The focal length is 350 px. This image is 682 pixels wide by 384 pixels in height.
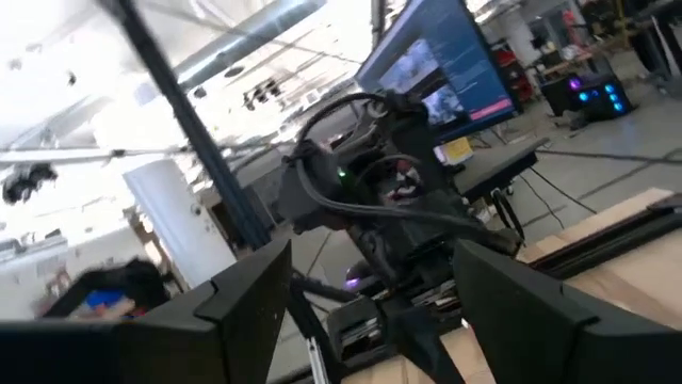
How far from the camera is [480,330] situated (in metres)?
0.09

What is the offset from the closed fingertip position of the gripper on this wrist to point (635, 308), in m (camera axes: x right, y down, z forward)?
(0.411, 0.146, 0.383)

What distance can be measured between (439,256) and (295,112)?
188.93 inches

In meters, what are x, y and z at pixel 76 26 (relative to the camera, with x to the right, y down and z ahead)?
(-2.061, -1.302, 2.680)

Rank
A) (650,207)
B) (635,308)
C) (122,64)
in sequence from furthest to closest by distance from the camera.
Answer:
(122,64), (650,207), (635,308)

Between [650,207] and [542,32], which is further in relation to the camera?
[542,32]

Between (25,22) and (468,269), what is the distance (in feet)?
11.43

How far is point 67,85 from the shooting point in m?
3.22

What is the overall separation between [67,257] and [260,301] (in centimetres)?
588.0

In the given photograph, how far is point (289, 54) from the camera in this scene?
15.371ft

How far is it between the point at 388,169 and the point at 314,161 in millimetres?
63

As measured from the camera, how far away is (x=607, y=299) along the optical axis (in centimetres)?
53.2

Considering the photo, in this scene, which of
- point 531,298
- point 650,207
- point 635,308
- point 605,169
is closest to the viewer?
point 531,298

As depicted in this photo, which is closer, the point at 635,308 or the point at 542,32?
the point at 635,308

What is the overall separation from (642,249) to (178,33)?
3783 millimetres

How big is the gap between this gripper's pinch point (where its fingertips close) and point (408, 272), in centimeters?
17.4

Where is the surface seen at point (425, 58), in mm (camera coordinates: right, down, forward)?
(253, -403, 1031)

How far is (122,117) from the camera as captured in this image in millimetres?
3568

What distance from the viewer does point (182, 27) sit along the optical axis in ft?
10.74

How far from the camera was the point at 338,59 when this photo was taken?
4.83 m

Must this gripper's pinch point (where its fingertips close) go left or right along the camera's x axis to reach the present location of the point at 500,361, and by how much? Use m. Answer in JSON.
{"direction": "right", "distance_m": 0.027}

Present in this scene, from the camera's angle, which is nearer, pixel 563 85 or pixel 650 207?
pixel 650 207

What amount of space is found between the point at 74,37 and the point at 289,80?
2485 mm

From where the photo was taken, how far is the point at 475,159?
48.78 inches

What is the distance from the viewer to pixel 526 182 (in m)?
3.62

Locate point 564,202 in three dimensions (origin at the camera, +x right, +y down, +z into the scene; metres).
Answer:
(1.836, 0.070, 2.832)

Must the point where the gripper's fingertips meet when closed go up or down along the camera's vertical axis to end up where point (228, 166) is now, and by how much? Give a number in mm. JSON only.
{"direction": "up", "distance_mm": 70}
